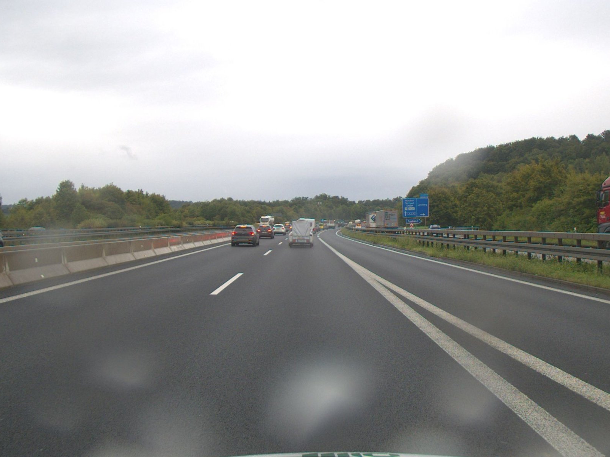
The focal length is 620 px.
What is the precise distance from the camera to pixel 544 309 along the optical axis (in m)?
11.7

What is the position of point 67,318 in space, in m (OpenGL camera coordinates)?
(-3.86, -1.40, -10.08)

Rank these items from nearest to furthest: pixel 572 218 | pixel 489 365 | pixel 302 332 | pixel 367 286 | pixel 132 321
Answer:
1. pixel 489 365
2. pixel 302 332
3. pixel 132 321
4. pixel 367 286
5. pixel 572 218

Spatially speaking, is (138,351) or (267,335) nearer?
(138,351)

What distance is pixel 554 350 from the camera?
7710 millimetres

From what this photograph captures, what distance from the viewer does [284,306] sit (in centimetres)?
1186

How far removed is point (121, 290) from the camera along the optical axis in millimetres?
14343

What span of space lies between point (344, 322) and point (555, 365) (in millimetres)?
3642

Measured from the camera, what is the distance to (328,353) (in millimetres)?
7377

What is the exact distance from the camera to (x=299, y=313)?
420 inches

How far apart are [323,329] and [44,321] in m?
4.40

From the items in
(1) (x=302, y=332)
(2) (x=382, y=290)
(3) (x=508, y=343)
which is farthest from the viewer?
(2) (x=382, y=290)

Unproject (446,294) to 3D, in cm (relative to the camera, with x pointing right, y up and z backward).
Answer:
(326, -145, -1414)

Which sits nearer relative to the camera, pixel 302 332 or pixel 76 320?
pixel 302 332

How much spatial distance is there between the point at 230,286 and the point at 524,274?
10.5 metres

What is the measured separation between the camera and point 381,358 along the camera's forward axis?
7.22 metres

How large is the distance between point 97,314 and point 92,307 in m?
1.02

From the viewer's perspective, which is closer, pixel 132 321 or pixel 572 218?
pixel 132 321

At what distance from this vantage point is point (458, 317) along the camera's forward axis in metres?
10.5

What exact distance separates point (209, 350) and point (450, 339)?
326cm

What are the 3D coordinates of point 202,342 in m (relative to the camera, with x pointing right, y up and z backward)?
(-1.34, -1.43, -8.09)

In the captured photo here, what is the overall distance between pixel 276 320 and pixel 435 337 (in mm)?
2636

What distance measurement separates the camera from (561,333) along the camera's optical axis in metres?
9.02
